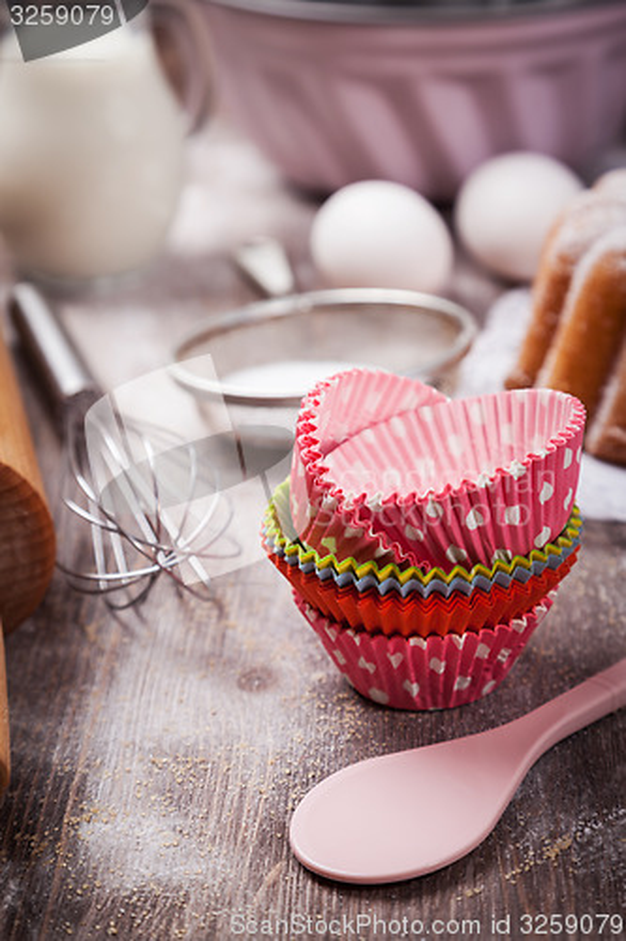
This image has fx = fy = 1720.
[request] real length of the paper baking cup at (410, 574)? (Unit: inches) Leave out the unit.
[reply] 2.7
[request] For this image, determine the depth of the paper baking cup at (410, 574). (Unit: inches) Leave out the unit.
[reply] 15.4
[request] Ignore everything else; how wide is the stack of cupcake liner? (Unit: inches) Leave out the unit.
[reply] 2.8
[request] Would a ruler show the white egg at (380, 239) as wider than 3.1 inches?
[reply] No.
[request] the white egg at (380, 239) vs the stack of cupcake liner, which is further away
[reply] white egg
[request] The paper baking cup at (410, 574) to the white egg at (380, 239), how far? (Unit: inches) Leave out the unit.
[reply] 9.6
